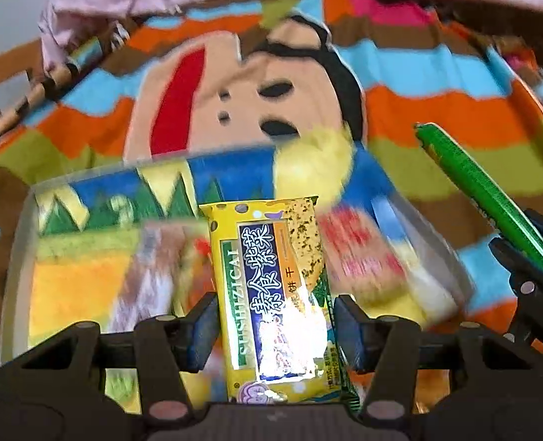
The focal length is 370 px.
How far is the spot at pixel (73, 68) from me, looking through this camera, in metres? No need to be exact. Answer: 0.52 metres.
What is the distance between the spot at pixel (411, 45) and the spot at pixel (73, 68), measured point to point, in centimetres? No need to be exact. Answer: 54 centimetres.
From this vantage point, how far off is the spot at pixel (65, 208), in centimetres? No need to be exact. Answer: 34 centimetres.
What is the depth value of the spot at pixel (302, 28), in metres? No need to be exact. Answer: 0.49 metres.
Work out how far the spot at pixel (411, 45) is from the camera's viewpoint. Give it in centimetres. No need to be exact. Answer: 47 centimetres.
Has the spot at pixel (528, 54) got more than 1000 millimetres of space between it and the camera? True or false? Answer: False.
